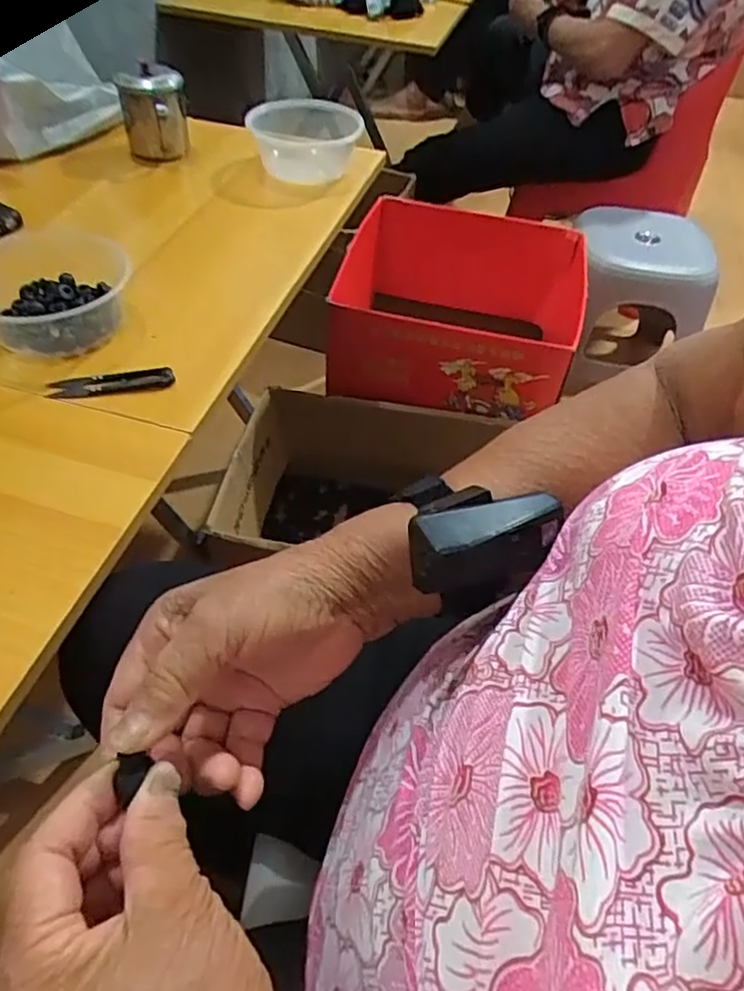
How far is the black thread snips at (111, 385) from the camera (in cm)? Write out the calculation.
Opposite edges: (47, 391), (176, 377)
True span ≈ 10.8 cm
Apparent span = √((176 − 47)² + (391 − 377)²) = 130 px
Focal length ≈ 640 px
Depth = focal length × true span ÷ apparent span = 640 × 10.8 ÷ 130 = 53.2 cm
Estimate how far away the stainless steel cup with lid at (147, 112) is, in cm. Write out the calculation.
Opposite edges: (144, 62), (167, 162)
True span ≈ 12.5 cm
Apparent span = √((167 − 144)² + (162 − 62)²) = 103 px
Depth = focal length × true span ÷ apparent span = 640 × 12.5 ÷ 103 = 77.7 cm
